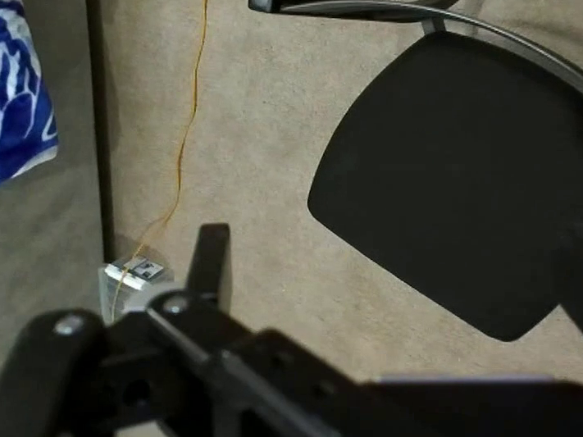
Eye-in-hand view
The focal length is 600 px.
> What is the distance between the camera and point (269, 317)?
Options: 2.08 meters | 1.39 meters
2.08 meters
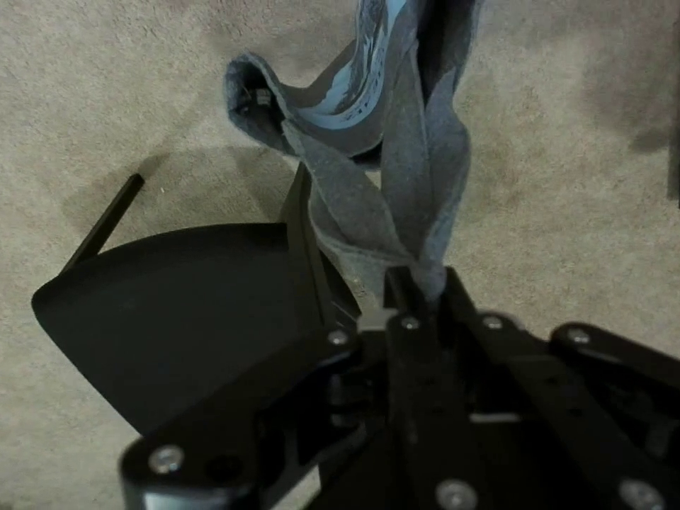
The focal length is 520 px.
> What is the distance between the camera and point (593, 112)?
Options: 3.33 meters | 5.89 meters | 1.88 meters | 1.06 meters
1.06 meters
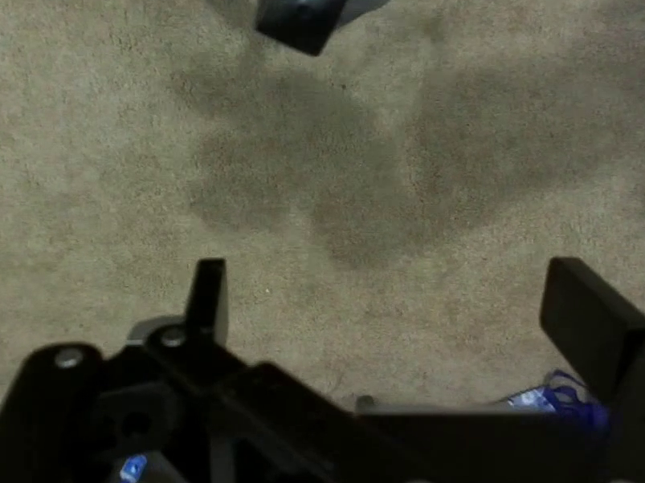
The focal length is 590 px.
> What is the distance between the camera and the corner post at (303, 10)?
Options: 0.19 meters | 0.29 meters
0.19 meters
